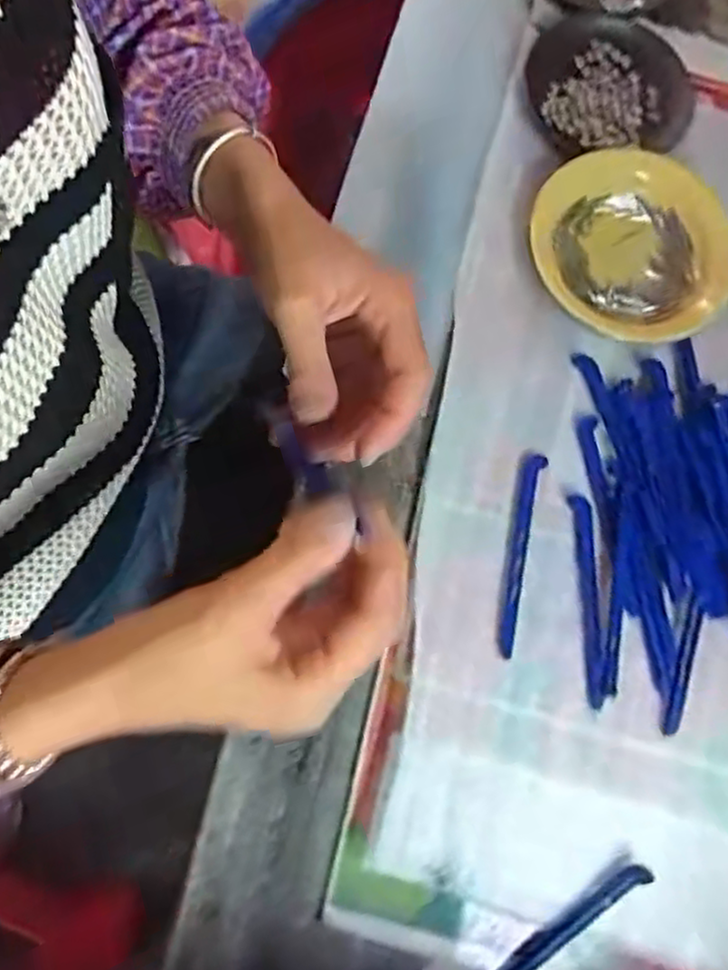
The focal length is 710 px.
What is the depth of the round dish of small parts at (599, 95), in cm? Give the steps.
Endpoints: (525, 90), (694, 90)
Real span ≈ 11.8 cm
Span in the image = 694 - 525 = 169 px
Depth = focal length * real span / span in the image = 710 * 11.8 / 169 = 49.6 cm
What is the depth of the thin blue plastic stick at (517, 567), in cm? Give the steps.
Endpoints: (534, 452), (498, 653)
Real span ≈ 12.2 cm
Span in the image = sqrt((534 - 498)^2 + (653 - 452)^2) = 204 px
Depth = focal length * real span / span in the image = 710 * 12.2 / 204 = 42.5 cm
